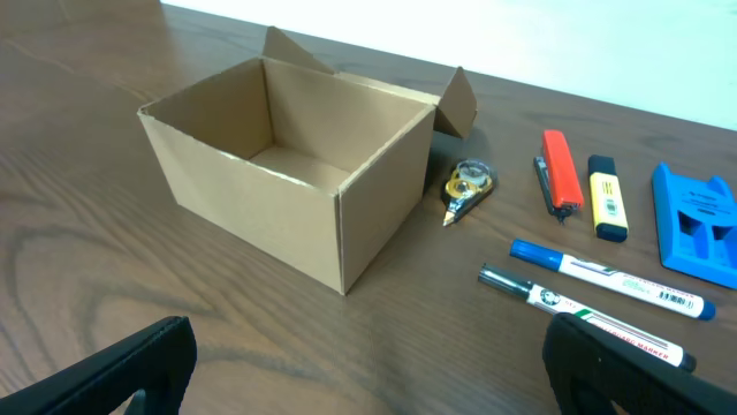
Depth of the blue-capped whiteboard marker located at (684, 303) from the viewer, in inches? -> 10.4in.
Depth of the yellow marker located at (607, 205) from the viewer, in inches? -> 13.3in.
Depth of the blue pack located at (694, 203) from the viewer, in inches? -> 12.7in.
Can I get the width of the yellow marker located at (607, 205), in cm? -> 2.7cm.
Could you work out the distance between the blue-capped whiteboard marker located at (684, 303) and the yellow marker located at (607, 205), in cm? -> 10.2cm.
